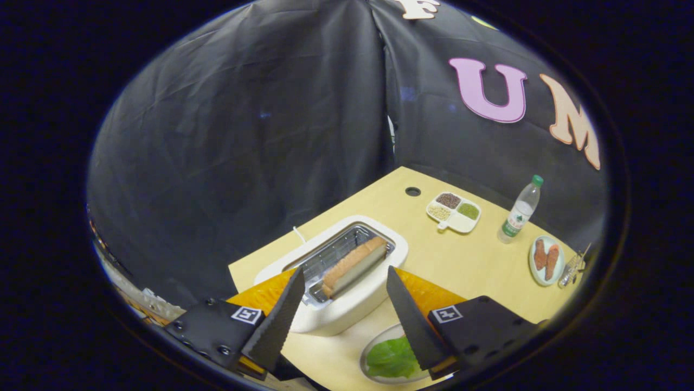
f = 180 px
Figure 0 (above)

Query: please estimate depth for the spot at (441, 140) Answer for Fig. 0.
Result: 23 inches
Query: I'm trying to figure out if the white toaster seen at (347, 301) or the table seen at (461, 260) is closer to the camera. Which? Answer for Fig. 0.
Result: The white toaster
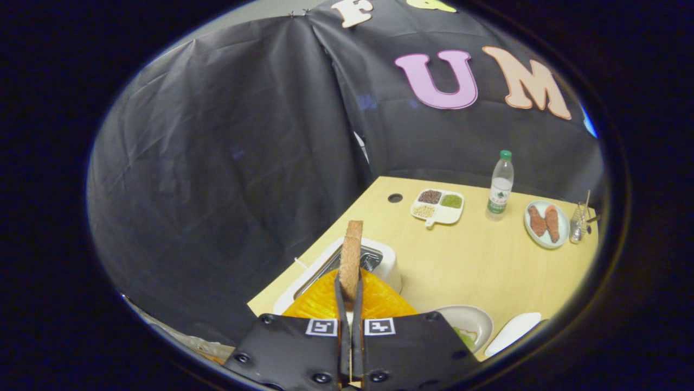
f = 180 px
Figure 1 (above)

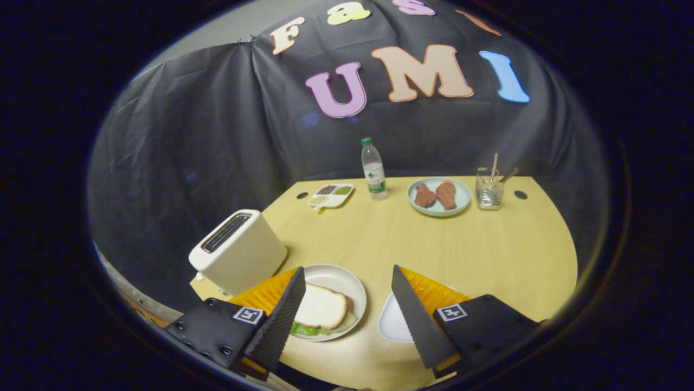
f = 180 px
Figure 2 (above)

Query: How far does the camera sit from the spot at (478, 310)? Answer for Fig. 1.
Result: 8 inches
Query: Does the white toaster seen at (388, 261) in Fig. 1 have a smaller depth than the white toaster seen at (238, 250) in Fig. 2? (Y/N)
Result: Y
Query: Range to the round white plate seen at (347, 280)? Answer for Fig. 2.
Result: 13 inches
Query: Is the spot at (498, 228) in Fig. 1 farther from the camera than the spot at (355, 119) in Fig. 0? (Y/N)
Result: N
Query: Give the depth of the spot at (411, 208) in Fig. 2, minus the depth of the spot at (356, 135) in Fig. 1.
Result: -9 inches
